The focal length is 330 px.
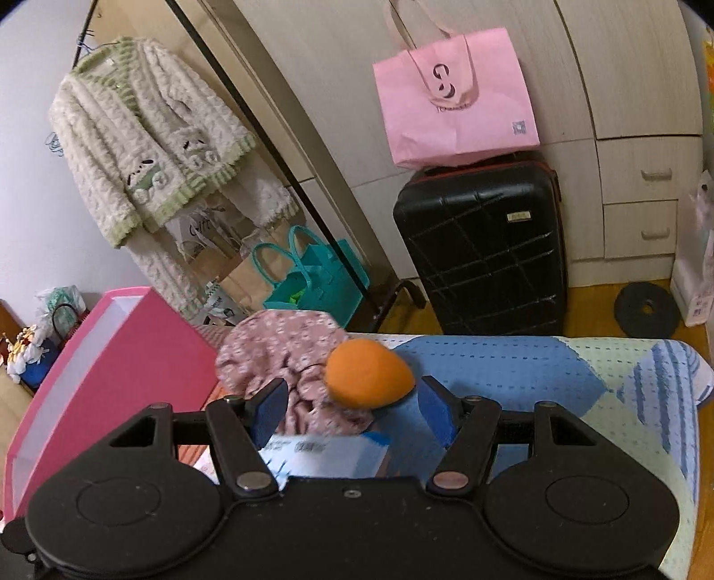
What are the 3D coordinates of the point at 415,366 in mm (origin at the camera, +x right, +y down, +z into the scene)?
(41, 37, 210)

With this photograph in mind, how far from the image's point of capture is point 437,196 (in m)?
0.638

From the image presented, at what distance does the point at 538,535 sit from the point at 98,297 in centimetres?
164.2

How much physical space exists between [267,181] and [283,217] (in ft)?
0.488

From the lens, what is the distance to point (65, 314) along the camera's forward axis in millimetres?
975

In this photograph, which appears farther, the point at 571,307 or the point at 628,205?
the point at 571,307

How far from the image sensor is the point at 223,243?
4.659ft

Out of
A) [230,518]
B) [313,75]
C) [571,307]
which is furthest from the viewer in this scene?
[571,307]

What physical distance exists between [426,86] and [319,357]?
62.6cm

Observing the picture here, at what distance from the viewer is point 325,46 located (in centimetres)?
62.0

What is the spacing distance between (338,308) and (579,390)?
2.873 feet

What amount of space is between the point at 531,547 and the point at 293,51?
3.099 feet

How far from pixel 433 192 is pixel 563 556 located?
0.692 metres

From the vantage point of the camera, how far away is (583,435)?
0.212 ft

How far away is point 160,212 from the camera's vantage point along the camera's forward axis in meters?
0.812

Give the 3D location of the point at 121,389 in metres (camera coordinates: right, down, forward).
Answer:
(-0.187, 0.065, 0.218)

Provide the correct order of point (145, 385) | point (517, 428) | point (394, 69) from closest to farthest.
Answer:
point (517, 428) → point (145, 385) → point (394, 69)

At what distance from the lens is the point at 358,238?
3.928 feet

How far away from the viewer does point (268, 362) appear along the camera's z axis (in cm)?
20.6

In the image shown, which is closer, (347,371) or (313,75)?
(347,371)

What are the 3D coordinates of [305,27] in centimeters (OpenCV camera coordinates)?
(-11.4, -69.1, 58.9)

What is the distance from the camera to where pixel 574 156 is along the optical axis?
0.605m

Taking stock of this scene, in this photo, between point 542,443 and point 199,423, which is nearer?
point 542,443
